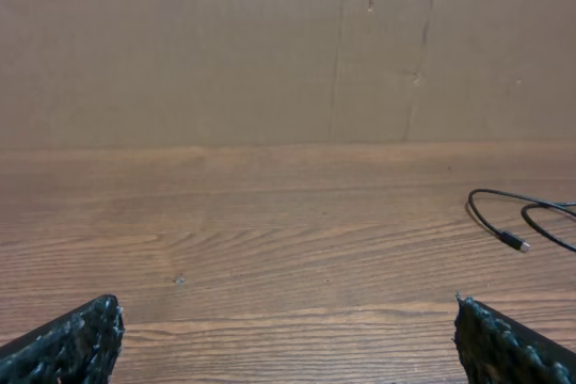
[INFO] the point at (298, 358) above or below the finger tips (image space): below
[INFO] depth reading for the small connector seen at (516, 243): 15.3 inches
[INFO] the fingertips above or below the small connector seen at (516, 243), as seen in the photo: below
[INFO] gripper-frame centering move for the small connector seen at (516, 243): right: 9.9 inches, down: 5.9 inches
